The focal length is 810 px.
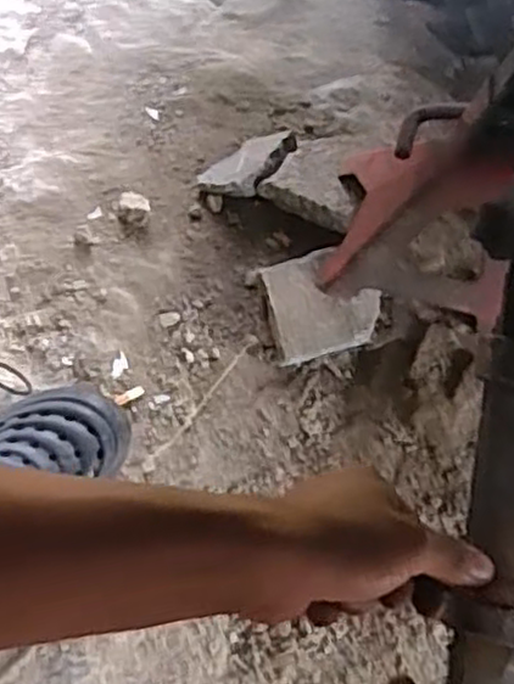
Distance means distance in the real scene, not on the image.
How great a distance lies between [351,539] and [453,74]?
2.351ft

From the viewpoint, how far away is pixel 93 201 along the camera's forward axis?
85.4 centimetres

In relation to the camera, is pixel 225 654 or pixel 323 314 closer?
pixel 225 654

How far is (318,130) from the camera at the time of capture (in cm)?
91.9

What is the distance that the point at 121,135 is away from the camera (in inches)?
35.33

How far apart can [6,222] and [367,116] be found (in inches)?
16.69

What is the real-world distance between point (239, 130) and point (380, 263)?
0.860ft

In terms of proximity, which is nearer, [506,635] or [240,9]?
[506,635]

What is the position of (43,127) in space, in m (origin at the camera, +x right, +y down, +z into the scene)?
(-0.244, -0.245, 0.890)

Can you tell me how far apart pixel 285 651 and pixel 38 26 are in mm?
735

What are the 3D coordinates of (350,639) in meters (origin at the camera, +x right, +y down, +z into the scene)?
(0.071, 0.231, 0.698)

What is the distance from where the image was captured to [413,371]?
2.566 ft

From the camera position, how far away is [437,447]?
0.748m

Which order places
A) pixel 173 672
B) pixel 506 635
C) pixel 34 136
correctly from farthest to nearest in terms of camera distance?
1. pixel 34 136
2. pixel 173 672
3. pixel 506 635

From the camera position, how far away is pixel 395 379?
0.788 meters

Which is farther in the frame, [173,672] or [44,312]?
[44,312]

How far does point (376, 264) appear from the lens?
0.764 metres

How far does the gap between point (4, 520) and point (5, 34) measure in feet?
2.518

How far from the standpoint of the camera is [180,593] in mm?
376

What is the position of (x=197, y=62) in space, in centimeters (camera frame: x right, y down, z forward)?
(-7.0, -34.0, 95.6)

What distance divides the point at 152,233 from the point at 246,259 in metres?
0.102

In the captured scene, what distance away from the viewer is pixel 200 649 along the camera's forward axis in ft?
2.262

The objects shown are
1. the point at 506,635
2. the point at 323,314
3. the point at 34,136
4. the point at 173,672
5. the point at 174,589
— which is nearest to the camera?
the point at 174,589
